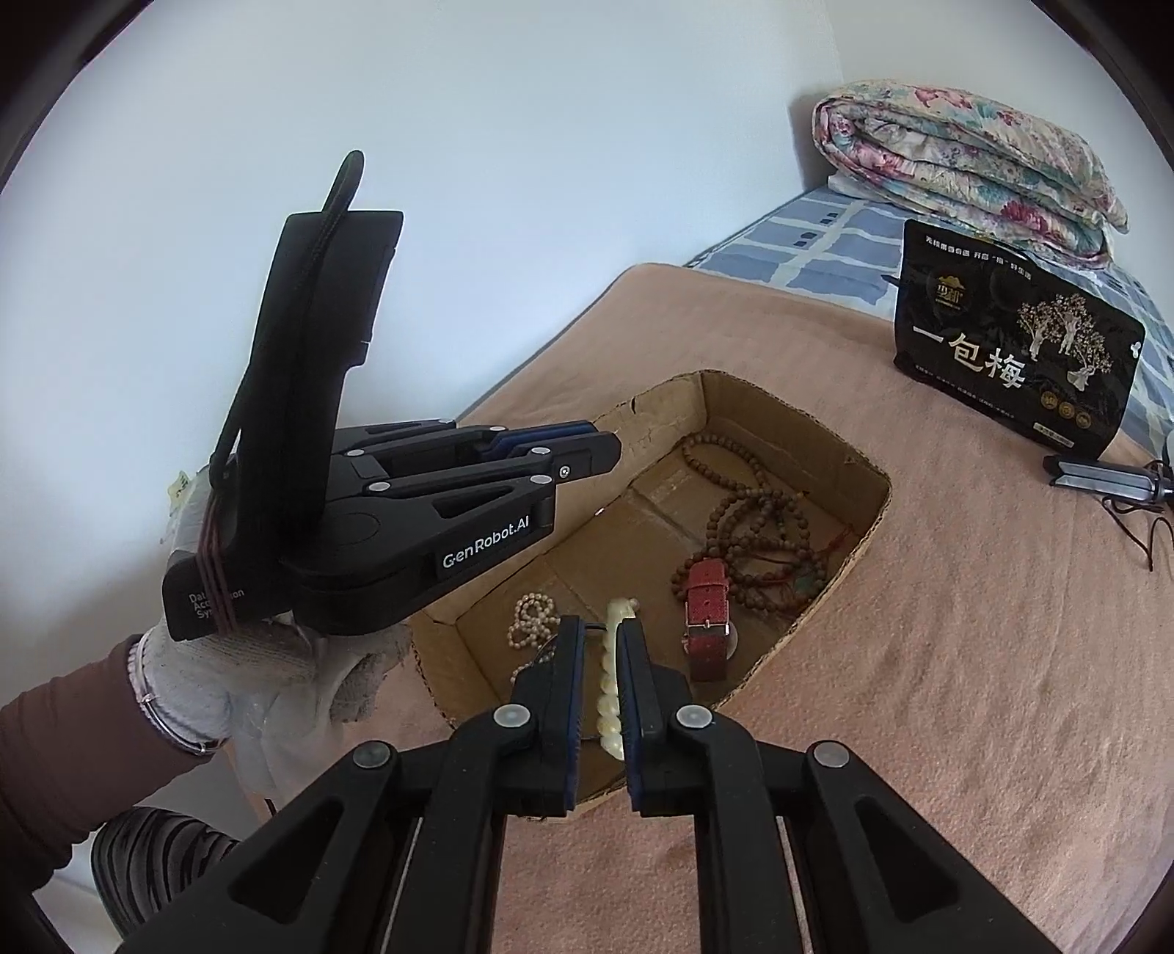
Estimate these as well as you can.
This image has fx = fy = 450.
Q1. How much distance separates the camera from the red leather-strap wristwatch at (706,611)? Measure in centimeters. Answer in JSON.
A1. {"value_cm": 20.3}

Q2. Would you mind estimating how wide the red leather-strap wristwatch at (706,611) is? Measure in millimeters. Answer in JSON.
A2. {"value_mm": 21}

